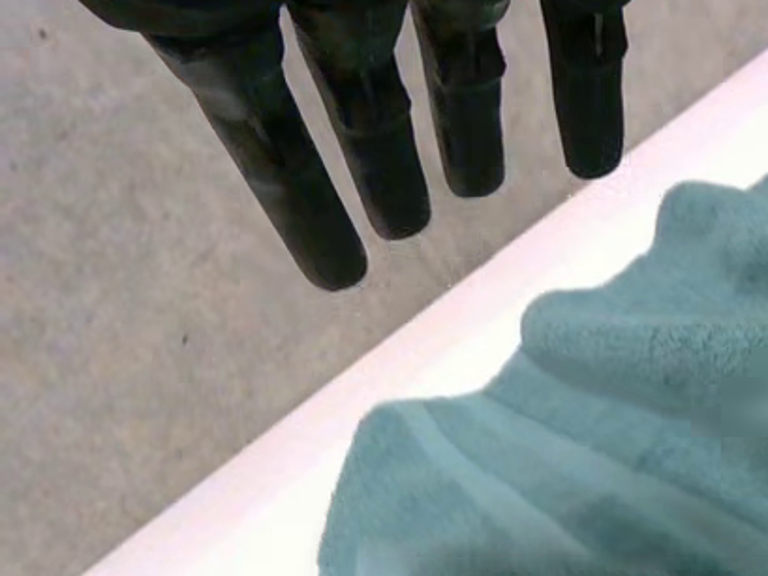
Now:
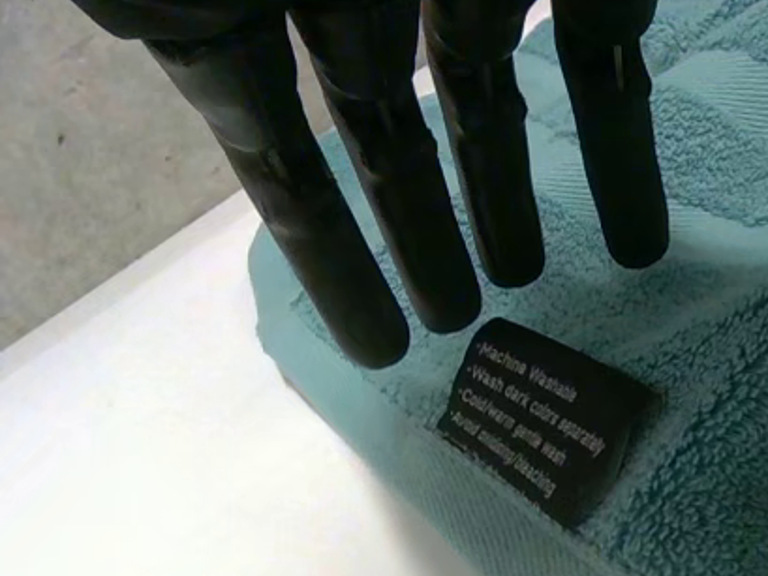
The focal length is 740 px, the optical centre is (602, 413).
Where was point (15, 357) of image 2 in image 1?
[140, 556]
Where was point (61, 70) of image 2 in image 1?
[188, 277]
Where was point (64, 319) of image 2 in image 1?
[185, 514]
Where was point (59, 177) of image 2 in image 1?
[181, 374]
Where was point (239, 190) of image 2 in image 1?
[344, 370]
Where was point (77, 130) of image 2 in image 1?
[200, 329]
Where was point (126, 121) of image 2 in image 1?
[243, 316]
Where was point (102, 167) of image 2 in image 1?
[220, 361]
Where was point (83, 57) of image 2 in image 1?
[208, 263]
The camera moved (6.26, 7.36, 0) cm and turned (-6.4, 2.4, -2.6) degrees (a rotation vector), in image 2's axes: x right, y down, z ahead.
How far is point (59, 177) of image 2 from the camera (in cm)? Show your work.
In image 1: (181, 374)
Lens distortion: too large to triangulate
Depth ≈ 58.2 cm
